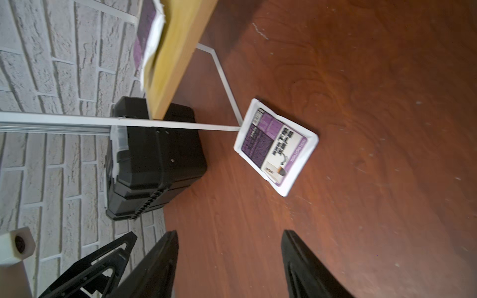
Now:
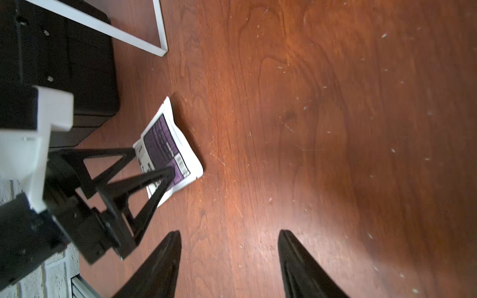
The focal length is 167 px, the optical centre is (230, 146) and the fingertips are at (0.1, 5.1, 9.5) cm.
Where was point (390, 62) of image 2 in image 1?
[430, 118]
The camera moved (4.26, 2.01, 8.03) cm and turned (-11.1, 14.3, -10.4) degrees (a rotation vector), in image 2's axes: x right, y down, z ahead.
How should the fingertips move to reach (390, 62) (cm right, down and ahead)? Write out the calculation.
Same point in image 1: (430, 118)
Lens distortion: small
With the camera's turn undone = (430, 118) rotated by (11.1, -14.3, 10.4) degrees = (358, 120)
Shift in y = 120 - 62 = 58 px
Pixels from centre = 120 - 146 = -26 px
Depth = (focal length * move down - pixels from centre * move ahead) / shift = (167 * 2.01 - (-26) * 8.03) / 58 = (335.67 - (-208.78)) / 58 = 544.45 / 58 = 9.4 cm
Right of the camera ~ 9.0 cm
Down from the camera ~ -4.4 cm
Offset = (right, down, depth) - fingertips = (9.0, -4.4, 9.4) - (0.1, 5.1, 9.5) = (8.9, -9.5, -0.1) cm
Between the fingers? no
